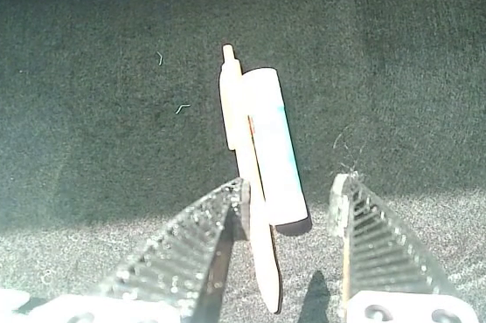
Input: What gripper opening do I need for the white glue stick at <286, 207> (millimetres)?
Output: 20 mm
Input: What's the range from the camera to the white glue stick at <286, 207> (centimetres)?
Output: 21.6 cm
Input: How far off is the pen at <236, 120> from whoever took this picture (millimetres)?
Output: 226 mm
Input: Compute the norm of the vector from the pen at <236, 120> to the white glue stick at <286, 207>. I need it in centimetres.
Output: 5.7 cm
